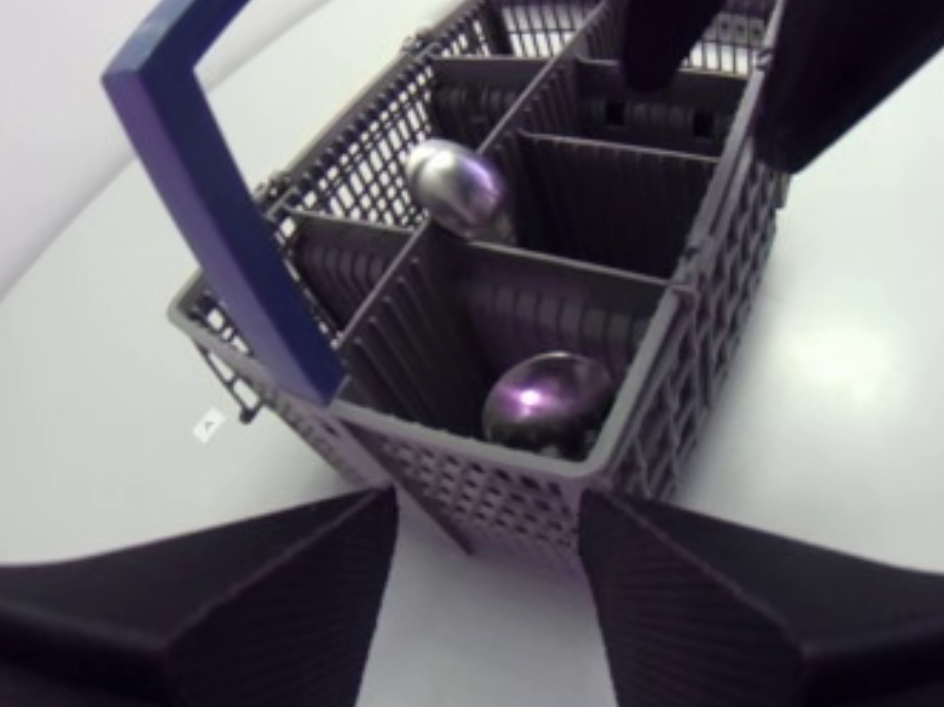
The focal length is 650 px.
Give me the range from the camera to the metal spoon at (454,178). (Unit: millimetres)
~178mm.
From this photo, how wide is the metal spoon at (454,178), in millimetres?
~23mm.
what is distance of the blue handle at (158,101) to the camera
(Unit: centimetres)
~9.3cm.
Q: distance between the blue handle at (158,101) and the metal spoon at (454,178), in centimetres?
~9.7cm.
